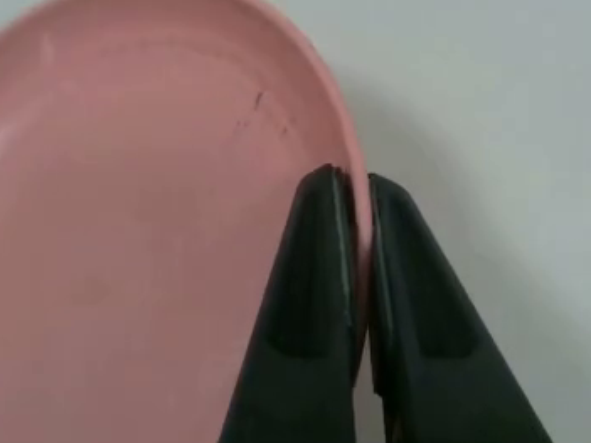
The range from the camera to the spot at <202, 36> is 168 mm.
The range from the camera to the spot at <106, 290> is 181 mm.
The range from the camera to the spot at <191, 268> is 167 mm.
